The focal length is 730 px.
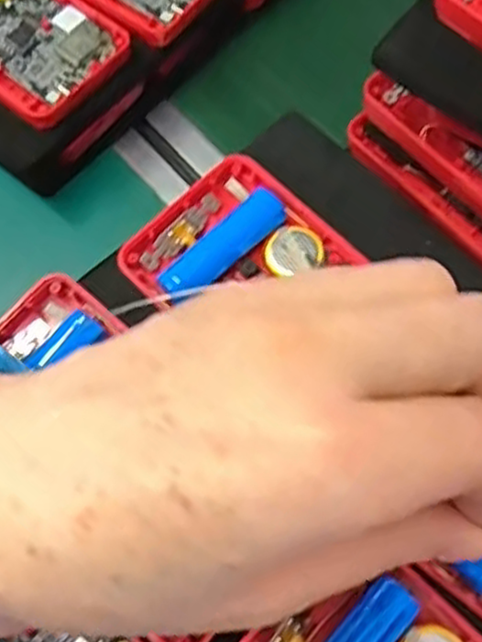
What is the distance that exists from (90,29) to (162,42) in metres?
0.034

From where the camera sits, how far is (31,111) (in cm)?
32.0

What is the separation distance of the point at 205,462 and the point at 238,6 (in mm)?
311

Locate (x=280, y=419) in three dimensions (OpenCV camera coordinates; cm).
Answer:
(0.7, 1.7, 12.9)

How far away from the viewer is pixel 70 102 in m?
0.326

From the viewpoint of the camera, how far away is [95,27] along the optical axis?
1.123 feet

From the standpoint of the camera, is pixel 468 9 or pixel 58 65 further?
pixel 58 65

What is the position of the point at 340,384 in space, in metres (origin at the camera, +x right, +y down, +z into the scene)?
(0.018, 0.012, 0.135)

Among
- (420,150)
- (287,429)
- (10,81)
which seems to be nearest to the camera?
(287,429)

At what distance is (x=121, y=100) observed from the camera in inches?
13.77

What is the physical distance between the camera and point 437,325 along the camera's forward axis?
14.6 centimetres

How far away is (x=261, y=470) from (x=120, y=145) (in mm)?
275

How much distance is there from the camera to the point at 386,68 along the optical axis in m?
0.264

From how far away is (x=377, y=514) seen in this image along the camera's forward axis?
0.135m

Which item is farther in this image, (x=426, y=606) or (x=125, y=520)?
(x=426, y=606)

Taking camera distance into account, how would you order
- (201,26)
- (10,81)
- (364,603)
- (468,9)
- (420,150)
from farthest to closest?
(201,26) → (10,81) → (420,150) → (468,9) → (364,603)

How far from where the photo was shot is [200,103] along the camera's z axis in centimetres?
40.2

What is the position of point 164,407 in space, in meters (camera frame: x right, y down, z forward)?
(-0.014, 0.016, 0.140)

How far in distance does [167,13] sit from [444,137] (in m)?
0.152

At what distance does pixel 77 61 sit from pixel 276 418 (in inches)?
10.22

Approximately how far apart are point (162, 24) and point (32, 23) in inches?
2.41

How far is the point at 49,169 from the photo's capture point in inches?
13.46
